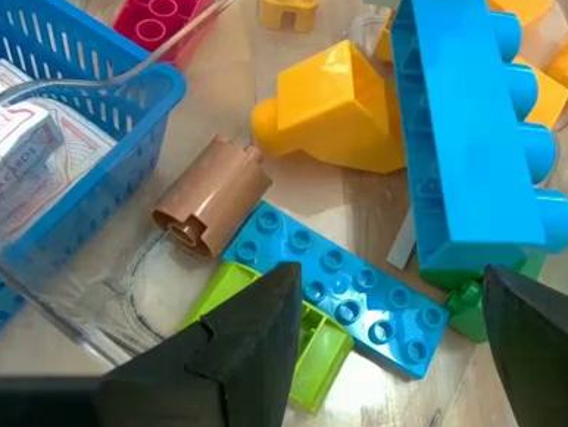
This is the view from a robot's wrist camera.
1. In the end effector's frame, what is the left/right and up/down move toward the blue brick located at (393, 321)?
right 0.8cm, down 6.2cm
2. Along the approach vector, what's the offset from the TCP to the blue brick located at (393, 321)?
about 7.5cm
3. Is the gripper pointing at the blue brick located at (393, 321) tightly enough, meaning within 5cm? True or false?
false
